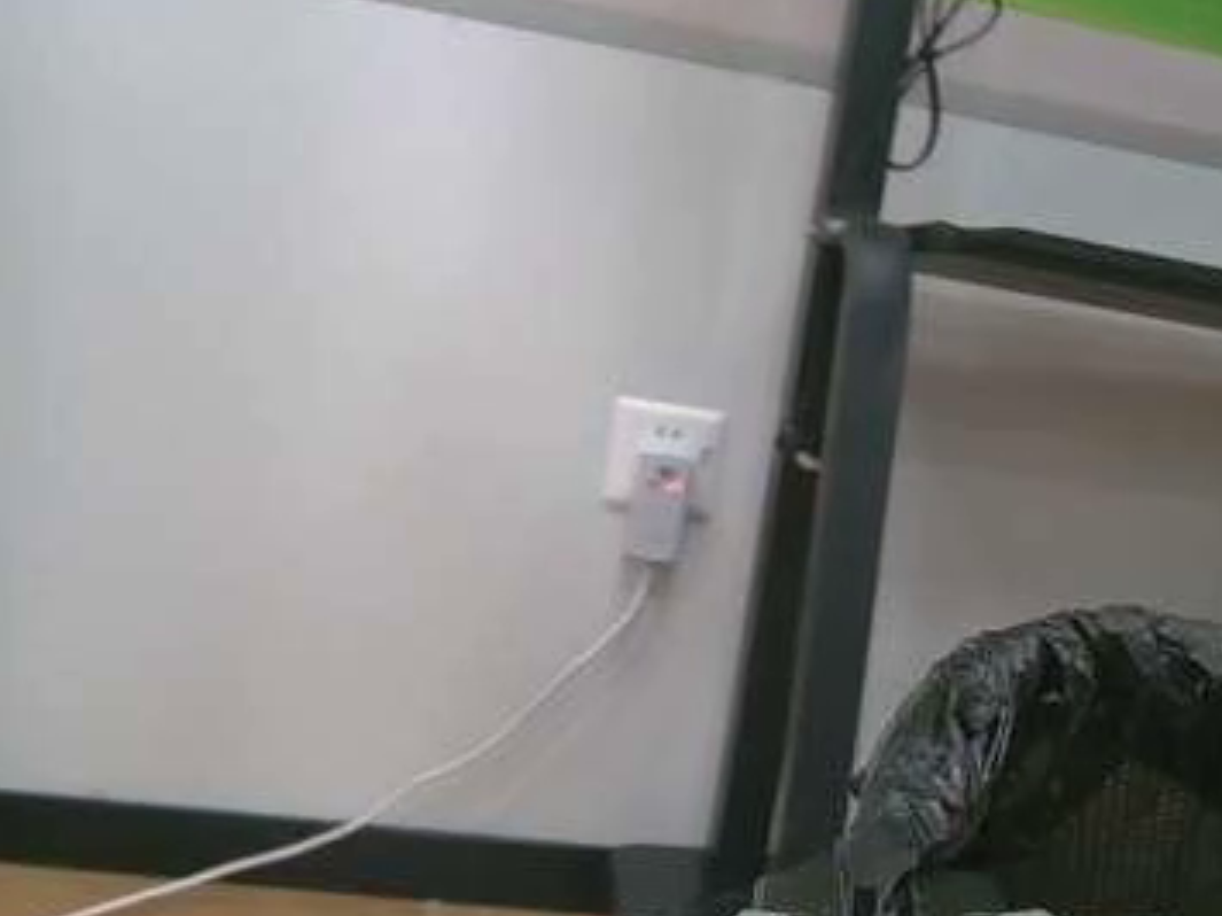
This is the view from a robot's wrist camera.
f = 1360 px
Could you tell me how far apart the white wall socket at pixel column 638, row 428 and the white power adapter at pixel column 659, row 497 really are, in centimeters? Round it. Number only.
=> 6
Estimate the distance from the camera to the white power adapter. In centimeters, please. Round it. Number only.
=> 105
